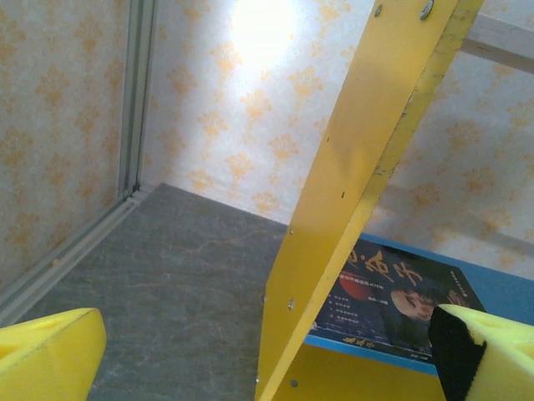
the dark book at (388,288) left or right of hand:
right
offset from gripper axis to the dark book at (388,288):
right 13.2 cm; down 16.8 cm
